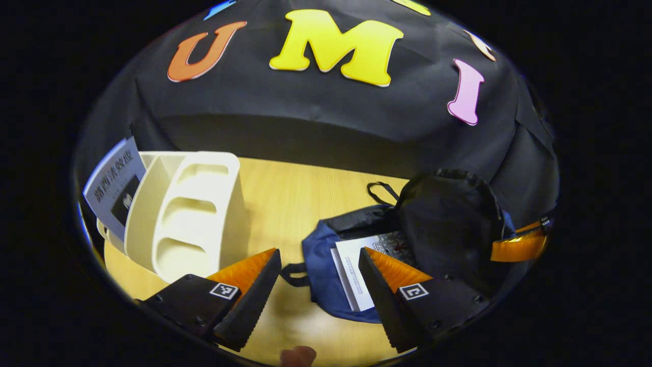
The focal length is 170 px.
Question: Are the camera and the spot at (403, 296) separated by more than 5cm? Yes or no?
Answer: yes

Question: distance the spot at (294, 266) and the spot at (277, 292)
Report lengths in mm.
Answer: 69

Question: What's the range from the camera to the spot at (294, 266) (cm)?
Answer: 27.1

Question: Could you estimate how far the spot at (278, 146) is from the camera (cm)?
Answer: 48.6

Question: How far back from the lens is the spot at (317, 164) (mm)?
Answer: 555

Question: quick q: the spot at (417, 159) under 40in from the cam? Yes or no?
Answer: yes

